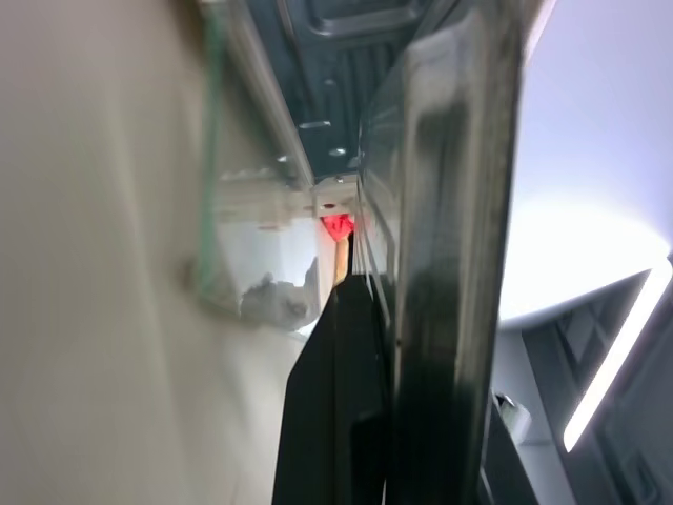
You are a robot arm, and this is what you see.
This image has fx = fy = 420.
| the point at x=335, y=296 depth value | 77 millimeters |
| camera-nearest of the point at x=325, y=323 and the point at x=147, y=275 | the point at x=325, y=323 |
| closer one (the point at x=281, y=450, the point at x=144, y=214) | the point at x=281, y=450 |
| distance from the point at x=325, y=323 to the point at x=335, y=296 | 7 millimeters |
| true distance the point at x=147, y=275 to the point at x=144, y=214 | 23 millimeters |
